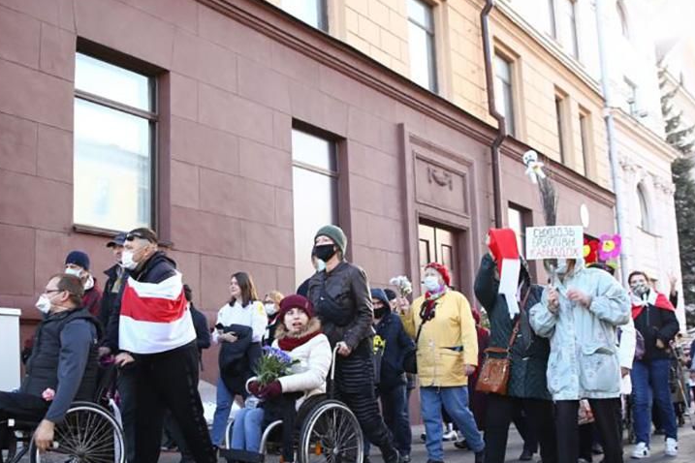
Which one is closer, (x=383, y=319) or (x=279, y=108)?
(x=383, y=319)

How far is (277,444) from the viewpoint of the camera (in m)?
6.40

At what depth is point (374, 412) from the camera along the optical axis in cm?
690

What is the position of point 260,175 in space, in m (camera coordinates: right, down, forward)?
(-1.22, -0.78, 12.69)

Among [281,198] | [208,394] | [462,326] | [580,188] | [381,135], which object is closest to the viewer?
[462,326]

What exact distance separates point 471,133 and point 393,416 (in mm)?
10746

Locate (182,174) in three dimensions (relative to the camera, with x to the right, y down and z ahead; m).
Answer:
(-2.07, -0.71, 11.40)

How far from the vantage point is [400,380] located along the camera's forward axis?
9334 millimetres

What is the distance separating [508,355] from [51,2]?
6421 millimetres

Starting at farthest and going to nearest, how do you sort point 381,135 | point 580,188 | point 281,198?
point 580,188, point 381,135, point 281,198

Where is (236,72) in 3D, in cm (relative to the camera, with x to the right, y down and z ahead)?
(-153, -219, 1253)

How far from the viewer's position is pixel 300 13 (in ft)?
48.5

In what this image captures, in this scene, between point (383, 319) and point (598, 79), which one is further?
point (598, 79)

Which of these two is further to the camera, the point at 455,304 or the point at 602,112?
the point at 602,112

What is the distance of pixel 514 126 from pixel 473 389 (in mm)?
12892

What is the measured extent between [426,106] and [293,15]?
4.45 meters

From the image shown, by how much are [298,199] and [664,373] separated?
615 centimetres

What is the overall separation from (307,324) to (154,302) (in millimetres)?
1152

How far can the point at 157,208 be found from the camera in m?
11.3

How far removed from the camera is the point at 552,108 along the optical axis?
957 inches

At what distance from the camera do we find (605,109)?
2794 cm

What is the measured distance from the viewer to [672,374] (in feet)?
36.7

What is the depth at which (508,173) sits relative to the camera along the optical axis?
21.0 m
